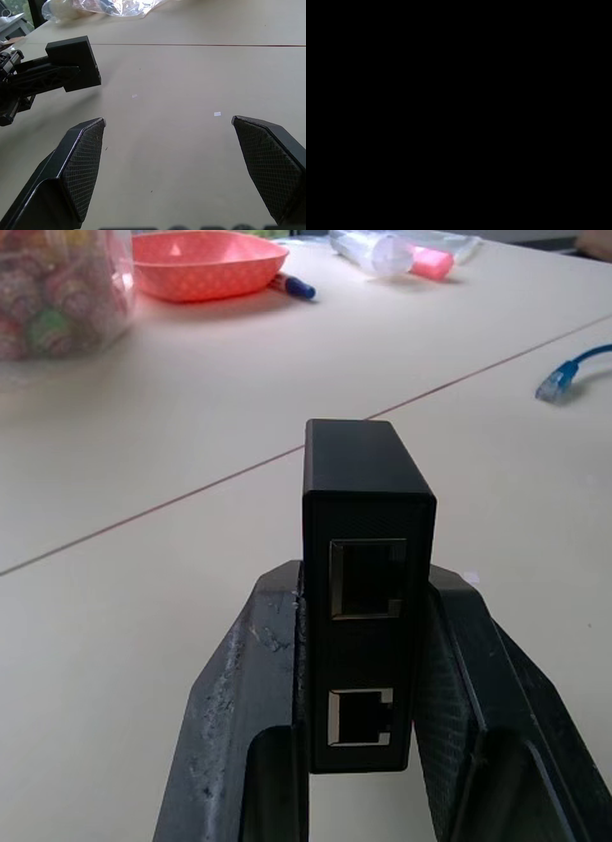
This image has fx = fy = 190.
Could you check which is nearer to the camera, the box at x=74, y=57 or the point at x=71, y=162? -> The point at x=71, y=162
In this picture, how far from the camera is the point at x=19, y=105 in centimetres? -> 18.8 cm
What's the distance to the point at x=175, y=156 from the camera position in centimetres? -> 14.1 cm
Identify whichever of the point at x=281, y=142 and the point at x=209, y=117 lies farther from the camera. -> The point at x=209, y=117
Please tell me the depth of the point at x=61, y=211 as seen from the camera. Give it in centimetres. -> 6.0 cm
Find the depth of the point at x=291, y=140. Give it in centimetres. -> 6.8 cm
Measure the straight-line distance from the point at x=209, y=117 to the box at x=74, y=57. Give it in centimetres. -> 14.9 cm
